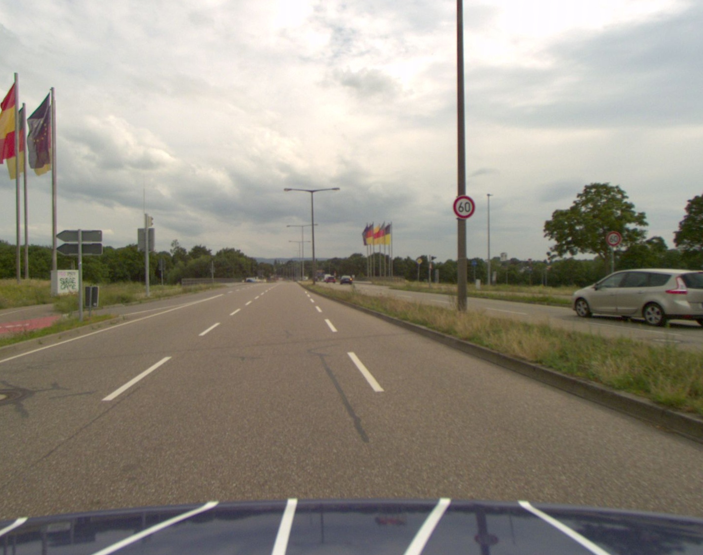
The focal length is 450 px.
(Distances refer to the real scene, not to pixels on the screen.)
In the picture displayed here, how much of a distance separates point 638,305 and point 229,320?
41.8ft

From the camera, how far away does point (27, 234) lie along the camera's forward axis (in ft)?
123

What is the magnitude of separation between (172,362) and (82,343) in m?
4.40

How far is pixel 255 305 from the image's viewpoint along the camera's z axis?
76.4ft

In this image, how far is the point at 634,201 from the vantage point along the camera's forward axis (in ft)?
154

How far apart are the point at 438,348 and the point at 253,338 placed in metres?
4.91

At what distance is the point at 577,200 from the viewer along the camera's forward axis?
47284 millimetres

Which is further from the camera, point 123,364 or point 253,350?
point 253,350

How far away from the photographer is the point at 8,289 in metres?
34.1

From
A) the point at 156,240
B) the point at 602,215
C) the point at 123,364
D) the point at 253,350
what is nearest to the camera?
the point at 123,364

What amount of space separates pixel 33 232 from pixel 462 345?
50.7 meters

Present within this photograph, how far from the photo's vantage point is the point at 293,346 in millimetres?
10059

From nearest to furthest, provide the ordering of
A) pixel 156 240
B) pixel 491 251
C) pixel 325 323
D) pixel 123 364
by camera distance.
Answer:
pixel 123 364 → pixel 325 323 → pixel 156 240 → pixel 491 251

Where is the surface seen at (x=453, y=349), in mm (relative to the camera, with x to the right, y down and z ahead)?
(1818, 1361, 8878)

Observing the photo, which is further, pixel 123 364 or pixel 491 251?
pixel 491 251

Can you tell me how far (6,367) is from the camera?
26.2ft

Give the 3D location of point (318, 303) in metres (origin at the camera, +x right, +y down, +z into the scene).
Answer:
(-1.68, 1.17, 20.30)

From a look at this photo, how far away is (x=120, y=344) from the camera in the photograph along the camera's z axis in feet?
34.9

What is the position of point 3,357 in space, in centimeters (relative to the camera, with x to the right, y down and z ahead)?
(-752, 172, 875)

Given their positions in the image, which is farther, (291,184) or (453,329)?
(291,184)

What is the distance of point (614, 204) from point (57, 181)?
177ft

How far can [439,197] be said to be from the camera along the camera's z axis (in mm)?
11453

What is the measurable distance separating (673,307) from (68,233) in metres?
18.1
